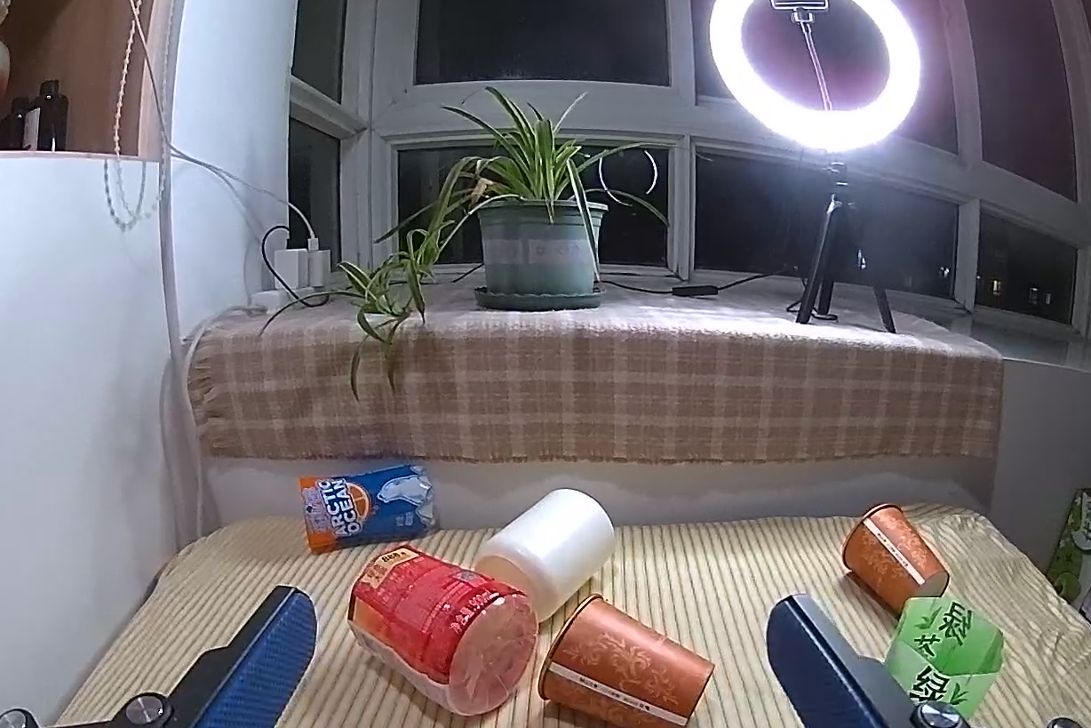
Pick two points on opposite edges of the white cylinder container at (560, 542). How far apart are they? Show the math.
True span: about 6.6 cm
Edge pixels: (517, 517), (583, 583)
Span in the image = sqrt((583 - 517)^2 + (583 - 517)^2) = 93 px
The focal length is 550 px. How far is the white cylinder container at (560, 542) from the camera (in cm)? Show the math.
Depth = focal length * true span / span in the image = 550 * 6.6 / 93 = 39.0 cm
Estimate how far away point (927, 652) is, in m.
0.21
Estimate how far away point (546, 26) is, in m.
0.98
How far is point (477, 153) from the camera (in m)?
1.10
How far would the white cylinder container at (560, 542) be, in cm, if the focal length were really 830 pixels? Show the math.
Depth = focal length * true span / span in the image = 830 * 6.6 / 93 = 58.9 cm
